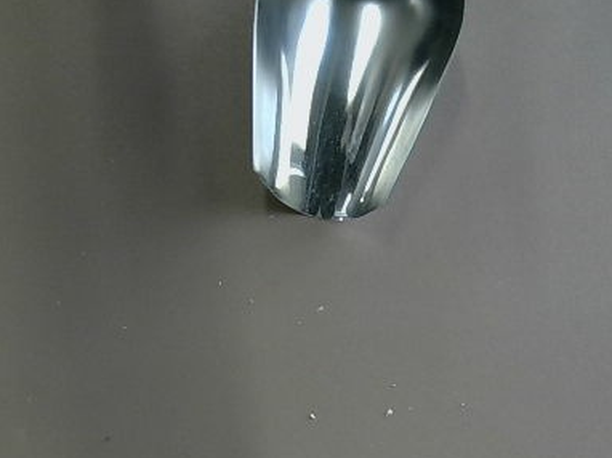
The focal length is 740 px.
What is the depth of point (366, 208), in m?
0.364
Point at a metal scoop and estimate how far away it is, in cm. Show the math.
Position in the image: (359, 18)
Edge pixels: (253, 80), (439, 80)
Size in pixels = 439 - 253 = 186 px
True size ~ 8.7 cm
Distance = focal length * true size / size in pixels = 740 * 8.7 / 186 = 34.6 cm
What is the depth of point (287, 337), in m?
0.380
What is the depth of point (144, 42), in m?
0.381
